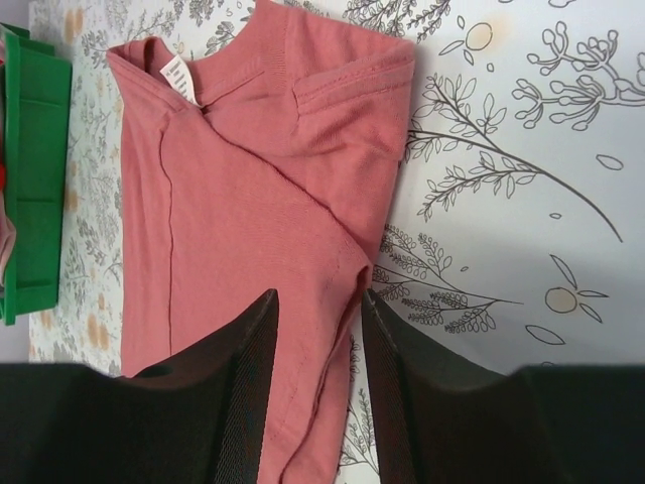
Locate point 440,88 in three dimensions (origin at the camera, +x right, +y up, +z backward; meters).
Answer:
(0.043, 0.057, -0.142)

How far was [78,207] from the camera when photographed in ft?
1.549

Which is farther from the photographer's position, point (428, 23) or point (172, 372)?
point (428, 23)

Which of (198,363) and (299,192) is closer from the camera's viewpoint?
(198,363)

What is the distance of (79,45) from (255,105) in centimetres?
36.5

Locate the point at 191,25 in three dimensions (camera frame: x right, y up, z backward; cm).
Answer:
(-8.8, 14.8, -26.3)

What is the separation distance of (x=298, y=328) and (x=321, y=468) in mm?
67

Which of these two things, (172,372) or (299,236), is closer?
(172,372)

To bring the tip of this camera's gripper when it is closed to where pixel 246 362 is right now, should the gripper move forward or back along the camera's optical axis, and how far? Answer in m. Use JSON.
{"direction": "back", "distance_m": 0.064}

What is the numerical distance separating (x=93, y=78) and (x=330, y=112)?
1.218 ft

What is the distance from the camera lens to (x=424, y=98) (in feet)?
0.482

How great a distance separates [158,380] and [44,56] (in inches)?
20.55

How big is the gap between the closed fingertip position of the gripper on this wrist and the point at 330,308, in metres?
0.027

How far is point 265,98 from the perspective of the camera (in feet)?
0.658

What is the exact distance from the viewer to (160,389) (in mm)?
43

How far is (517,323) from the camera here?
128mm

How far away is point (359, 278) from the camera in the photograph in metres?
0.164

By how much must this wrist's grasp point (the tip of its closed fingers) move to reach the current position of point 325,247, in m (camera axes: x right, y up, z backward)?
(0.002, 0.019, -0.026)

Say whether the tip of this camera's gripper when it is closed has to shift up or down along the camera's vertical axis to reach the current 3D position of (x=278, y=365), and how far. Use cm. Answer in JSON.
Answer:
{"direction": "down", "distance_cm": 4.2}

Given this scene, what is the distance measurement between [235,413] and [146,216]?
25.8 cm

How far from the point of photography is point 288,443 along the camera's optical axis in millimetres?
201

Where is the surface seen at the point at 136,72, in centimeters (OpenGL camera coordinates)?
(-12.8, 11.9, -26.9)

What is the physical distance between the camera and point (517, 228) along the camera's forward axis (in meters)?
0.127

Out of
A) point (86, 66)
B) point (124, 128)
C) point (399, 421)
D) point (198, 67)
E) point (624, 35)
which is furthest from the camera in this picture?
point (86, 66)

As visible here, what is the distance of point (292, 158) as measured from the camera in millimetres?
187

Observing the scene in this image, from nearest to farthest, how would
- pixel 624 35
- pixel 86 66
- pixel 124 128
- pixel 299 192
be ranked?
pixel 624 35 → pixel 299 192 → pixel 124 128 → pixel 86 66

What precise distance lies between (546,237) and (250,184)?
0.465 ft
